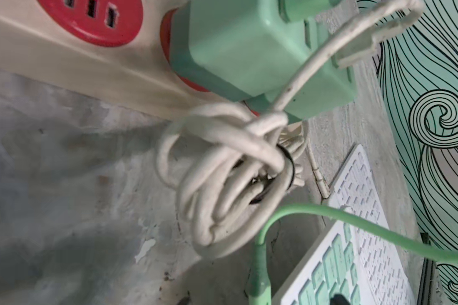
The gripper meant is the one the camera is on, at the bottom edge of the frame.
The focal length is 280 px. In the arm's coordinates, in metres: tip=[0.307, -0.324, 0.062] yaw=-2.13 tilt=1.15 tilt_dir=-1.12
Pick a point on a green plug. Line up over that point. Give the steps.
Green plug: at (260, 300)
Where the gripper would land: (172, 296)
Gap right in the image ≈ 0.013 m
Gap up in the image ≈ 0.000 m
Image right, in the arm's axes = (cos(yaw), sin(yaw)) = (cos(-2.13), sin(-2.13)) = (-0.531, -0.848)
Image up, in the arm's axes = (-sin(yaw), cos(yaw)) = (0.848, -0.531)
Move = gap right · image right + gap up · image up = 0.013 · (-0.531, -0.848) + 0.000 · (0.848, -0.531) = (-0.007, -0.011) m
Target = tip + move = (0.307, -0.324) + (-0.007, -0.011) = (0.300, -0.335) m
Length of the move = √((-0.007)² + (-0.011)²) = 0.013 m
Already lined up (within 0.02 m)? 0.013 < 0.02, so yes
